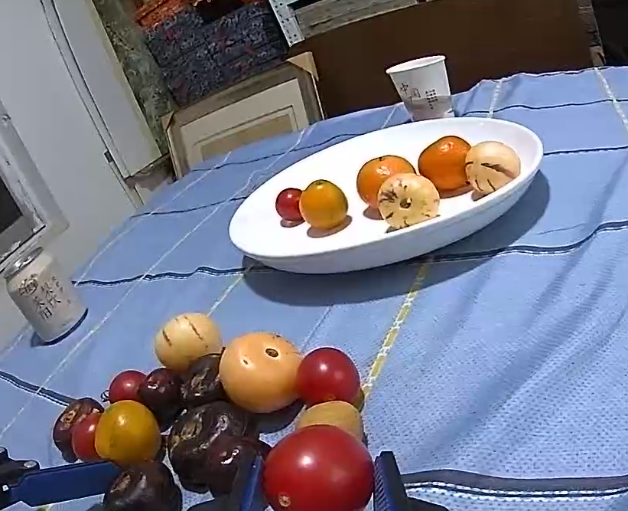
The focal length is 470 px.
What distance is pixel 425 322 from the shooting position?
245mm

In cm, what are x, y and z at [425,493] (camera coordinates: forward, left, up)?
(15.4, -4.2, -8.7)

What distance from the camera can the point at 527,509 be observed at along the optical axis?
0.13 m

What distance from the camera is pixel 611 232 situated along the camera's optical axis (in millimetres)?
234

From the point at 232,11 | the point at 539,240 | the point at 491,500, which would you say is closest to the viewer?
the point at 491,500

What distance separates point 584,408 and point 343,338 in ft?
0.45

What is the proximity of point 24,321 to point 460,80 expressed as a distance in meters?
1.50

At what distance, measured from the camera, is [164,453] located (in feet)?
0.75

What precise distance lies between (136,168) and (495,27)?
1.31 m

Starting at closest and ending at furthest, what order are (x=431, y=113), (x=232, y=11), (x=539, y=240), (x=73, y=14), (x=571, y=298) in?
1. (x=571, y=298)
2. (x=539, y=240)
3. (x=431, y=113)
4. (x=73, y=14)
5. (x=232, y=11)

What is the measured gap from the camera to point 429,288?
0.886 feet

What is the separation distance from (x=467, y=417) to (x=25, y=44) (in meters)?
1.75

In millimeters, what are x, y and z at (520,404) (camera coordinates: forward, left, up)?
(172, -85, -58)

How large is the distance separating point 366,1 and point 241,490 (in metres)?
1.50

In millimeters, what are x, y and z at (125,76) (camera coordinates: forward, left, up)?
(1641, 719, 720)

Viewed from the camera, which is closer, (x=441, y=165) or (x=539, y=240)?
(x=539, y=240)

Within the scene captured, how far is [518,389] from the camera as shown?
179 millimetres

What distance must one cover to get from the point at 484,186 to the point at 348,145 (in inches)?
7.79

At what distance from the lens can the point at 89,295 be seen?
1.703 ft

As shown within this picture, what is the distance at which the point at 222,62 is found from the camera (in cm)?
164.7

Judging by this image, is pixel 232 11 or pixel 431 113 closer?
pixel 431 113

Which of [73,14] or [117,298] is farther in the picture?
[73,14]

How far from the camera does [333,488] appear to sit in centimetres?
10.3
